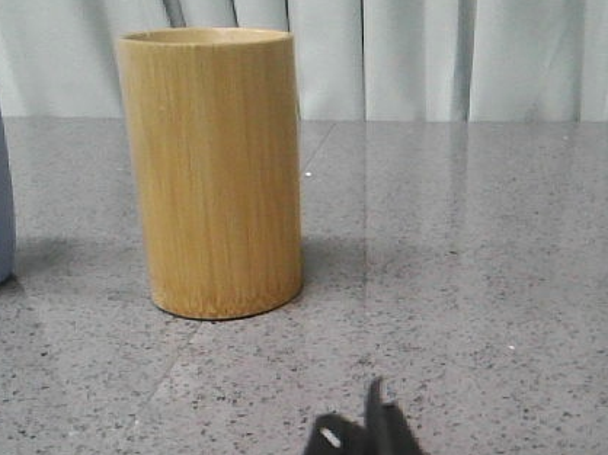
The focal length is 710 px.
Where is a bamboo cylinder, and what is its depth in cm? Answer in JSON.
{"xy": [208, 93], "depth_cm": 30.9}
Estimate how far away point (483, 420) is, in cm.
27.4
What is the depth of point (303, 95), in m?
0.761
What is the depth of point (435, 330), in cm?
34.0
